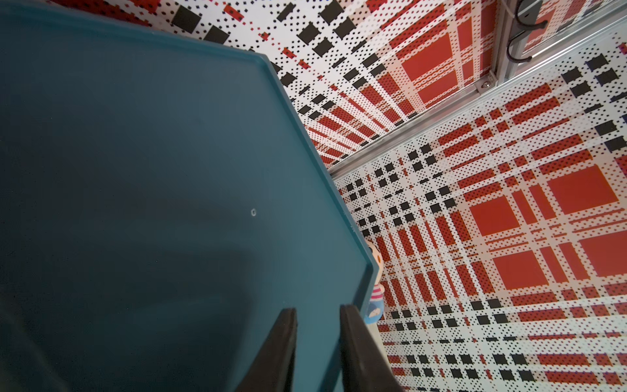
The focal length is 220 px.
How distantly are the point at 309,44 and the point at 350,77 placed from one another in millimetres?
104

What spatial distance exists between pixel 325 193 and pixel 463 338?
0.583 m

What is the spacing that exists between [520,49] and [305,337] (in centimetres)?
50.3

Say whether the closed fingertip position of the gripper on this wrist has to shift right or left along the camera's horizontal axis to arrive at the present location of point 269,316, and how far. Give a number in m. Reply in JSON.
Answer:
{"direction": "left", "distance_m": 0.020}

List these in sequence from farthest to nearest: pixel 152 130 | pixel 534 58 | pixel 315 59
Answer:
pixel 534 58 > pixel 315 59 > pixel 152 130

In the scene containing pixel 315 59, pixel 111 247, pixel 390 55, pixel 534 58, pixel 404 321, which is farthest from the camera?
pixel 404 321

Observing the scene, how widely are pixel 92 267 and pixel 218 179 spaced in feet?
0.178

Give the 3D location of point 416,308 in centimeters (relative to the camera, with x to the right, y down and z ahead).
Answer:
(27.2, 28.6, 58.3)

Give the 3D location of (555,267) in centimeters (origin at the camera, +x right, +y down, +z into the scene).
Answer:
(47.8, 13.7, 43.4)

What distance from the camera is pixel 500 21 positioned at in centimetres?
31.7

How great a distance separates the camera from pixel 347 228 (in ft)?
0.617

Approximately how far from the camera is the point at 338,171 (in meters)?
0.683

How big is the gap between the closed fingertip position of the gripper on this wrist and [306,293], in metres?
0.028

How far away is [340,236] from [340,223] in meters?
0.011

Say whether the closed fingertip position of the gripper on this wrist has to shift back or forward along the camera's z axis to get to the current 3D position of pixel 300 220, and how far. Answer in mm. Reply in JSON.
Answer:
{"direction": "forward", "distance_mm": 52}

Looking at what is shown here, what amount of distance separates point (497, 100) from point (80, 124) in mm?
653

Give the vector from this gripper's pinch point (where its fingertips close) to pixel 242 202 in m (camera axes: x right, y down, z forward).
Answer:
(-0.037, -0.046, 0.018)

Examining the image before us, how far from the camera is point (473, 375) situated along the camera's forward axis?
0.513 meters

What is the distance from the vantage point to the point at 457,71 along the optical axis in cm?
42.0

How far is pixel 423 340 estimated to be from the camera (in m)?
0.574

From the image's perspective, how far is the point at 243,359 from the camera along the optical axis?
3.25 inches

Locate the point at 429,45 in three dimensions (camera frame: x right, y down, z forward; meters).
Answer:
(0.176, -0.212, 0.336)

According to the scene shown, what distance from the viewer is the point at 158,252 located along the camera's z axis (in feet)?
0.245

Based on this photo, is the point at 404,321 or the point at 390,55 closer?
the point at 390,55

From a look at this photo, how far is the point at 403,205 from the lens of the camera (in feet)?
1.970

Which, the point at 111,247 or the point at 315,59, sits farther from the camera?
the point at 315,59
